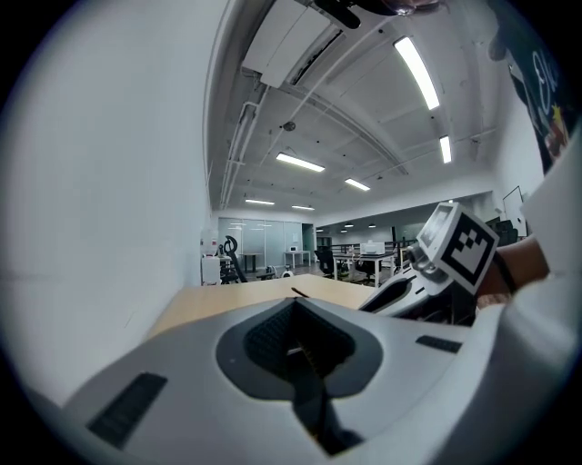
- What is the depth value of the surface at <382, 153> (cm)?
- 285.4 centimeters
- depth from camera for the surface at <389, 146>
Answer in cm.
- 268.1 centimeters
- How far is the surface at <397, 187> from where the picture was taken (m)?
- 4.036 meters
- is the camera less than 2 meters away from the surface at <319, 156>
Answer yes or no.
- No
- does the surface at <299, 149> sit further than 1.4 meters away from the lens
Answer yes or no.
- Yes
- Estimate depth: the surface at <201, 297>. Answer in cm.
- 62.1 centimeters
